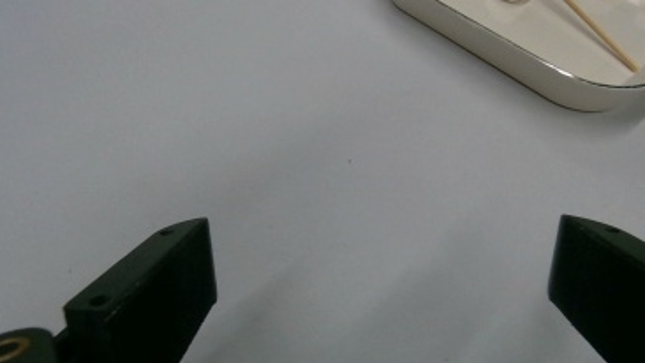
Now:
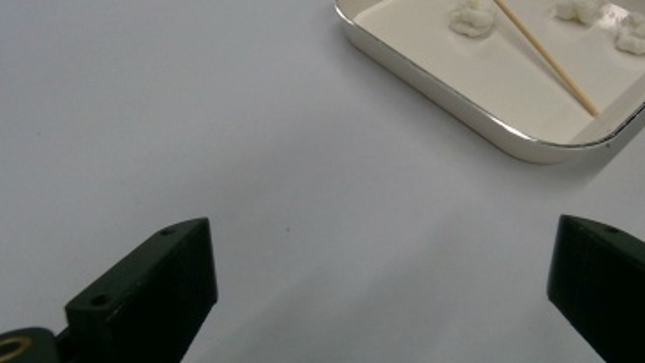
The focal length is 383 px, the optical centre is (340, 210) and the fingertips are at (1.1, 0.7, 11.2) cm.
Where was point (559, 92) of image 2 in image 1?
[601, 51]
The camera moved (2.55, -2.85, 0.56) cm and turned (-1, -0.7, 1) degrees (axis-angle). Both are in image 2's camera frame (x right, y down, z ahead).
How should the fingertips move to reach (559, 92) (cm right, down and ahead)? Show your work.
Match in image 1: (601, 51)
Lens distortion: small
Corrected for the turn = (601, 51) rotated by (1, 0.7, -1) degrees = (607, 37)
Disparity in y = 37 - 92 = -55 px
Pixels from centre = 37 - 210 = -173 px
Depth = (focal length * move down - pixels from centre * move ahead) / disparity = (383 * (-2.85) - (-173) * 0.56) / (-55) = (-1091.55 - (-96.88)) / (-55) = -994.67 / (-55) = 18.1 cm
Right of the camera: about 10.5 cm
Down from the camera: about -5.7 cm
From the fingertips = (right, down, depth) - fingertips = (10.5, -5.7, 18.1) - (1.1, 0.7, 11.2) = (9.4, -6.4, 6.9) cm
Between the fingers? no
